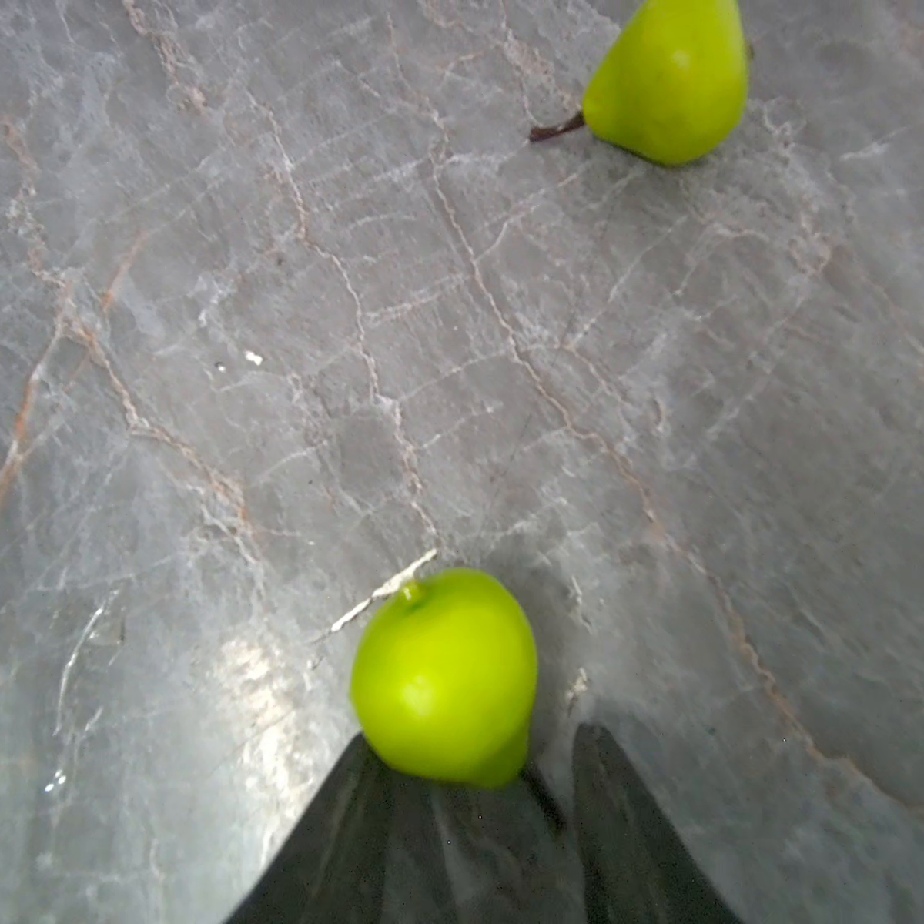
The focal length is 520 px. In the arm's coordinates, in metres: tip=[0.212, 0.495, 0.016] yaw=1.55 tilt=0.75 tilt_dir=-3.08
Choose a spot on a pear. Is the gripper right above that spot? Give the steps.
Pear: at (671, 82)
Spot straight below the gripper: (471, 754)
Offset right in the image ~ 0.041 m
Offset up in the image ~ 0.121 m
Image right, in the arm's axes = (cos(yaw), sin(yaw)) = (cos(1.55), sin(1.55)) = (0.021, 1.000)
Image up, in the arm's axes = (-sin(yaw), cos(yaw)) = (-1.000, 0.021)
Move = offset right * image right + offset up * image up = 0.041 * (0.021, 1.000) + 0.121 * (-1.000, 0.021) = (-0.120, 0.044) m
Goal = tip + move = (0.212, 0.495) + (-0.120, 0.044) = (0.092, 0.539) m
Length of the move = sqrt((-0.120)**2 + 0.044**2) = 0.128 m
Lined up (within 0.02 m)? 0.128 >= 0.02, so no
